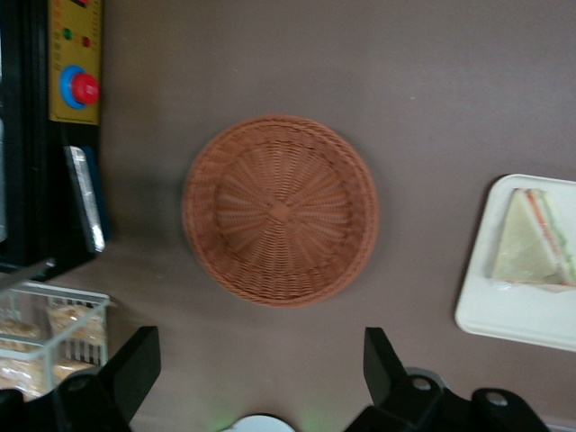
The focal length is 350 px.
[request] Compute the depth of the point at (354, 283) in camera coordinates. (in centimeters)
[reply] 58.6 cm.
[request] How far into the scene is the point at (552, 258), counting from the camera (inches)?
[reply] 21.0 in.
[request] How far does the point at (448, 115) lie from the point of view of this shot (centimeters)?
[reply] 50.4 cm.
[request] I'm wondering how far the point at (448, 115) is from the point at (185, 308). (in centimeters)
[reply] 54.1 cm.
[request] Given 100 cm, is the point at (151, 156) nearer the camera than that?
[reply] Yes.
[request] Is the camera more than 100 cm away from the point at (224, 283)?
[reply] No.
